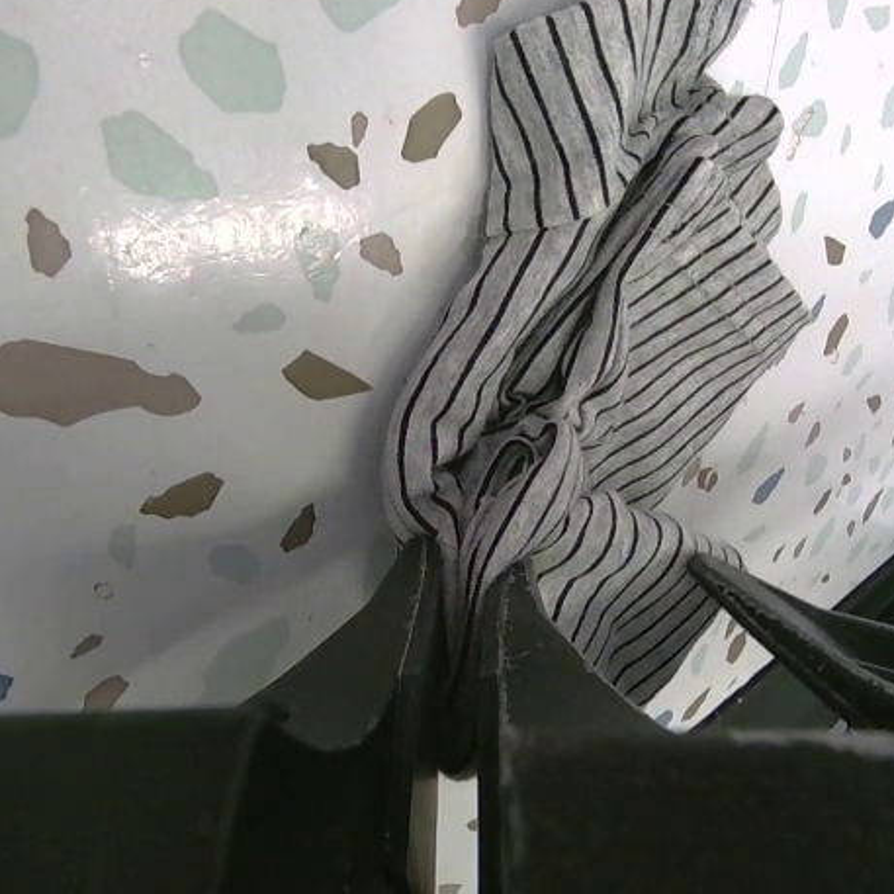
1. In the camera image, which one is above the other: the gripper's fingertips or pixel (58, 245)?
Pixel (58, 245) appears above the gripper's fingertips in the camera image.
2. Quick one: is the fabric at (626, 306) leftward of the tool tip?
No
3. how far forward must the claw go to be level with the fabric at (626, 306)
It's 1.4 inches.
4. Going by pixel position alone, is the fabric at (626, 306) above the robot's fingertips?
Yes.
